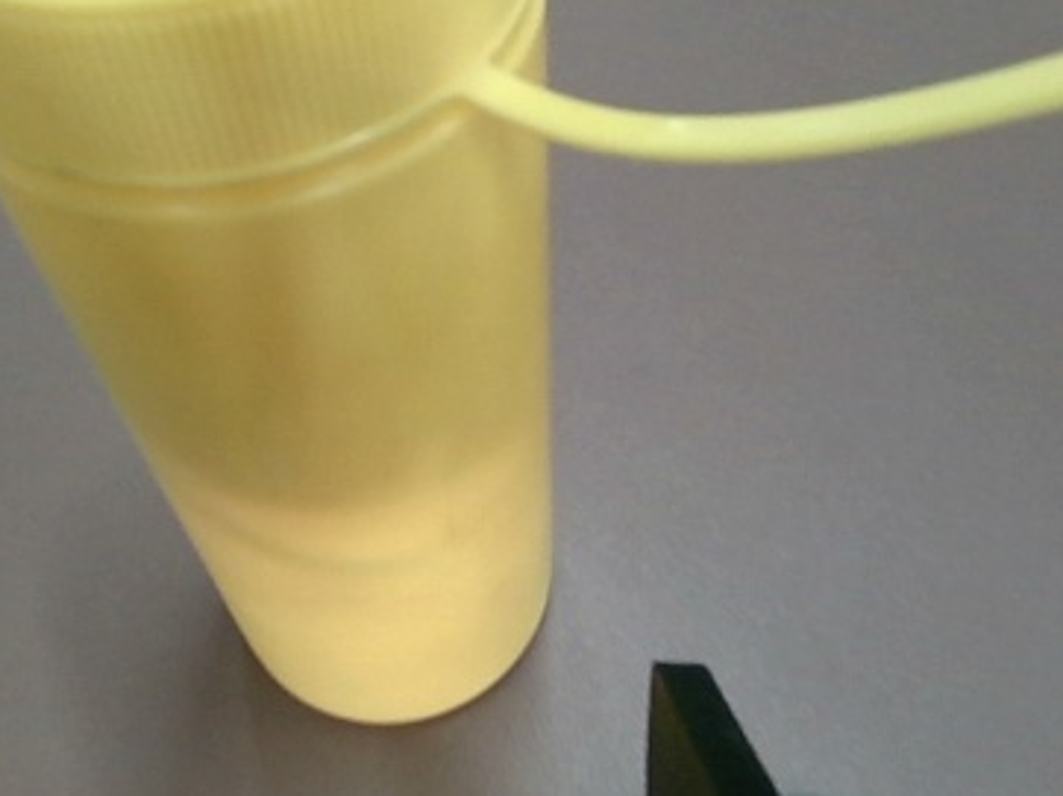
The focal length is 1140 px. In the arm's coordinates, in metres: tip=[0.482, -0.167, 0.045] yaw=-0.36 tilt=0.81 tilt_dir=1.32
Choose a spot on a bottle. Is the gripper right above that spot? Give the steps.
Bottle: pixel (262, 239)
Going straight down, the gripper lands at: (373, 786)
Error right in the image: about 0.009 m, ignoring height (the point only appears left of the landing spot because of the viewpoint)
Error up in the image: about 0.010 m
Image right, in the arm's axes = (cos(yaw), sin(yaw)) = (cos(-0.36), sin(-0.36)) = (0.936, -0.352)
Image up, in the arm's axes = (-sin(yaw), cos(yaw)) = (0.352, 0.936)
Move = error right * image right + error up * image up = 0.009 * (0.936, -0.352) + 0.010 * (0.352, 0.936) = (0.012, 0.006) m
Goal = tip + move = (0.482, -0.167) + (0.012, 0.006) = (0.494, -0.161) m
Distance to move = sqrt(0.012^2 + 0.006^2) = 0.013 m
Lined up (within 0.02 m)? 0.013 < 0.02, so yes
